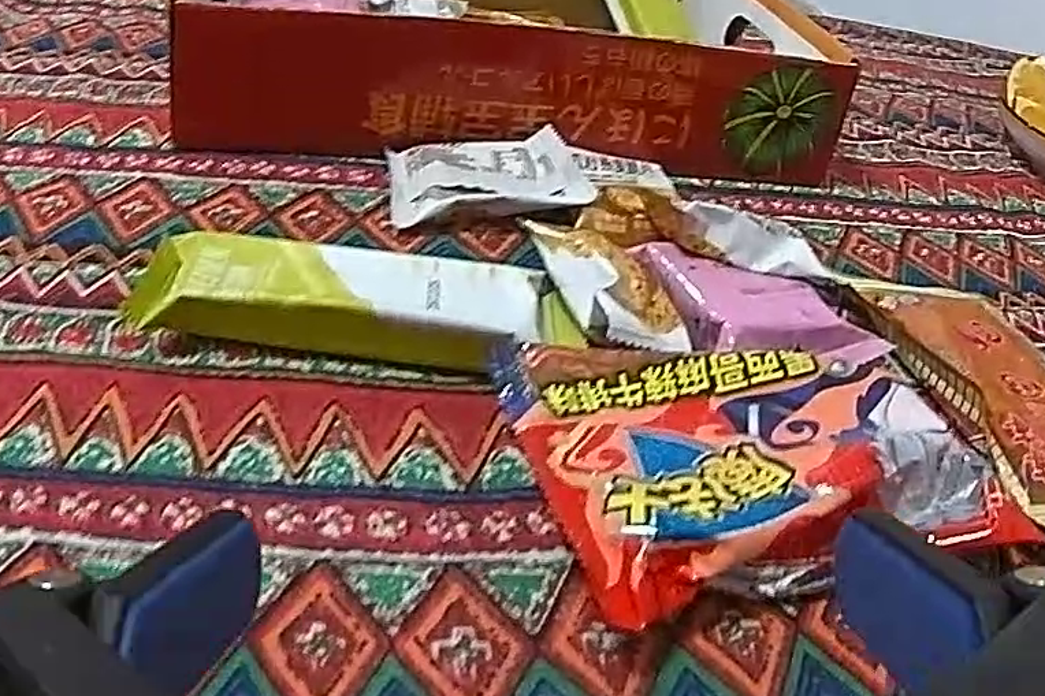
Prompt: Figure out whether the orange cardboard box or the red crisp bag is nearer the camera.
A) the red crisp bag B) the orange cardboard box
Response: A

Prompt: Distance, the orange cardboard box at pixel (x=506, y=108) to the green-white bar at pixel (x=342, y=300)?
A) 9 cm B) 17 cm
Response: B

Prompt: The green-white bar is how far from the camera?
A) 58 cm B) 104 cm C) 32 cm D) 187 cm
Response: C

